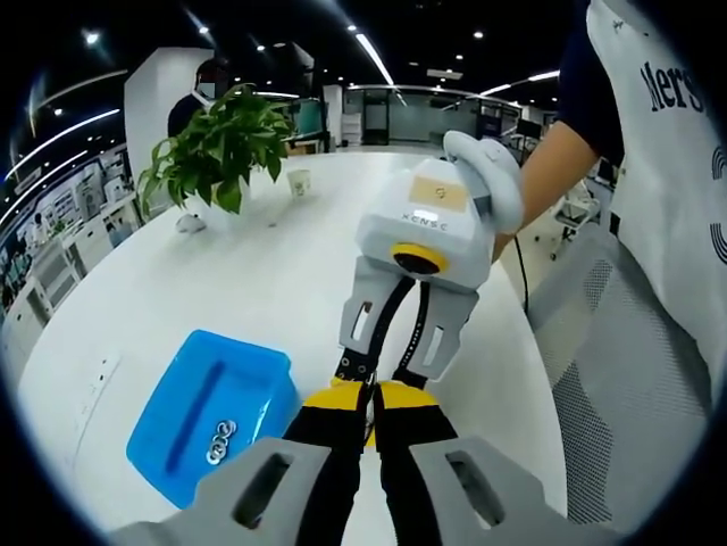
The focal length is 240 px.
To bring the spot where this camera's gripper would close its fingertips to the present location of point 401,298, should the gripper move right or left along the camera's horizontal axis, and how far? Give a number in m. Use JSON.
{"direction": "right", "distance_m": 0.020}

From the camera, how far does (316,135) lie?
4.817 ft

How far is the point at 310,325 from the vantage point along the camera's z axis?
0.281 metres

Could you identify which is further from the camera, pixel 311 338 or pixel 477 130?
pixel 477 130

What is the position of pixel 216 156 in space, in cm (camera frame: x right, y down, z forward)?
(-25.5, -19.9, 31.1)

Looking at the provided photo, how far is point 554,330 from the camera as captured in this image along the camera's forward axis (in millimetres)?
240

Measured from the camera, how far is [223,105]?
0.355 m

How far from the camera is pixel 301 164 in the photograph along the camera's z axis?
1185 millimetres

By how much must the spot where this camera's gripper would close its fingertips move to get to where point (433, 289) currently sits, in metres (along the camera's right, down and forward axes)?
(0.038, -0.049, 0.032)

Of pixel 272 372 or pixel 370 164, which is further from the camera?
pixel 370 164

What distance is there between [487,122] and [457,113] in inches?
31.72

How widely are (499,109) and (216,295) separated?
263.49 inches

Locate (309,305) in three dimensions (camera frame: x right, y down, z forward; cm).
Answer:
(-7.7, 4.1, 31.0)

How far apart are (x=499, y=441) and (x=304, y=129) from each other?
1.773m

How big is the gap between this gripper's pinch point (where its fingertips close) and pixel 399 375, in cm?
3.2

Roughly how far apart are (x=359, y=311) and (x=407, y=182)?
0.298 feet

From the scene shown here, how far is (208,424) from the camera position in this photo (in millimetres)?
162

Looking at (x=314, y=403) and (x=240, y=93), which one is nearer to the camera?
(x=314, y=403)

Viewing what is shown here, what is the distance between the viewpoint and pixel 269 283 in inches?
13.70

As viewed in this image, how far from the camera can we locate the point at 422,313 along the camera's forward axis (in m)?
0.154

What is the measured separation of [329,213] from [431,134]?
19.728ft

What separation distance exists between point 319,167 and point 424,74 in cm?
550.4

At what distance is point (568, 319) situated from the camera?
0.223 meters

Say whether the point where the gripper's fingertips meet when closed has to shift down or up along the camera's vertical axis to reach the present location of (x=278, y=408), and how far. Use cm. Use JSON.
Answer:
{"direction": "down", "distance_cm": 5.4}

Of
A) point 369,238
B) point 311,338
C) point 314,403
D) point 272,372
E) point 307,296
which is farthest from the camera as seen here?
point 307,296

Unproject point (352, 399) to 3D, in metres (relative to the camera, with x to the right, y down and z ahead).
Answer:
(-0.006, 0.054, 0.093)

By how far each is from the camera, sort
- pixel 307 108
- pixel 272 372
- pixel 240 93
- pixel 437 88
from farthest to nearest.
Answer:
pixel 437 88
pixel 307 108
pixel 240 93
pixel 272 372
